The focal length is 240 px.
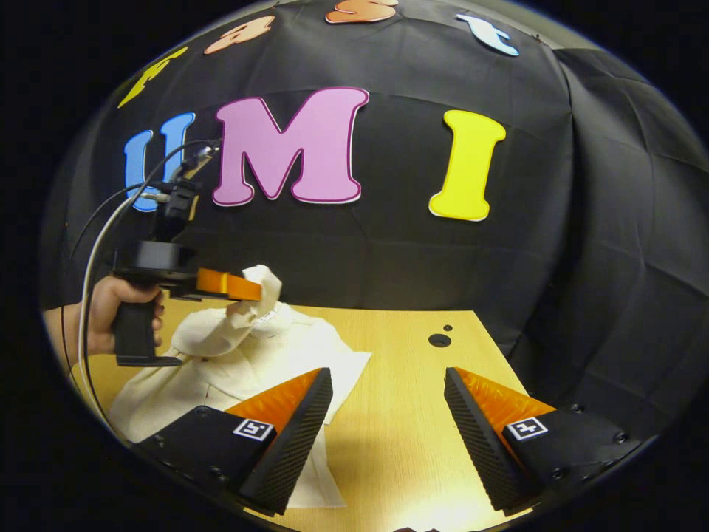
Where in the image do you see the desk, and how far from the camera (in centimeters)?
[398, 414], 30.6 centimeters

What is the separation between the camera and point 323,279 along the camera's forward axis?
60.6 centimetres

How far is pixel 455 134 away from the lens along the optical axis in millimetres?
419

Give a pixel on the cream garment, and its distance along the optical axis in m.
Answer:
(235, 362), 0.365 m

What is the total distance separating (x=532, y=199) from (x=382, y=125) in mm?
450

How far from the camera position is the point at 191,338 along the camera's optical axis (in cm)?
40.2

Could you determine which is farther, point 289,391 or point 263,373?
point 263,373

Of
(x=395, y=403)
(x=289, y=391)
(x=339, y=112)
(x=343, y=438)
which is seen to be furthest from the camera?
(x=339, y=112)

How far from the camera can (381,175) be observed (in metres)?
0.473

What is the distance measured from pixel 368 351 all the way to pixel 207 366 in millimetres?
341

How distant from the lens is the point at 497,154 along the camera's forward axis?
1.431 feet

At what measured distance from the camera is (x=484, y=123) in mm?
397

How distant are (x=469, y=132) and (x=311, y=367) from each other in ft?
2.138

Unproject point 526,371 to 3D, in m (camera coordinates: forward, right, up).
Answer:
(0.605, 0.615, -0.440)

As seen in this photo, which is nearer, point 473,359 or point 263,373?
point 263,373

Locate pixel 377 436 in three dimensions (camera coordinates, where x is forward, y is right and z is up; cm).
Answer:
(26.4, 2.4, -28.9)

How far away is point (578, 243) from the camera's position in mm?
455

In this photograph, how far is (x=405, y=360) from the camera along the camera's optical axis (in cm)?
43.5

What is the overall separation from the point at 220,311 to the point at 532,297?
3.219 feet
